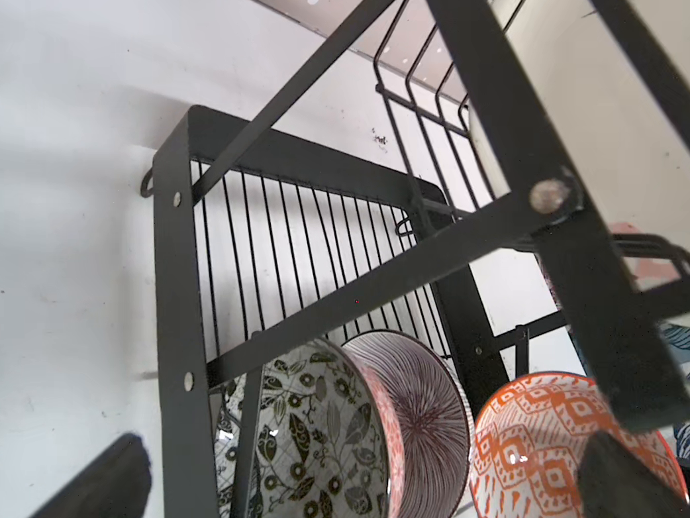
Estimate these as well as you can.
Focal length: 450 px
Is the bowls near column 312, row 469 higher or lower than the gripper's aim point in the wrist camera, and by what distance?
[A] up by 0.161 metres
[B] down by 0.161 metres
[B] down by 0.161 metres
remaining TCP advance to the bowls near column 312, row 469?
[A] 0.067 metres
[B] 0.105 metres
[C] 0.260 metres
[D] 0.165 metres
[B] 0.105 metres
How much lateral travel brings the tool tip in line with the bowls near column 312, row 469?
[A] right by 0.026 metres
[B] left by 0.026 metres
[B] left by 0.026 metres
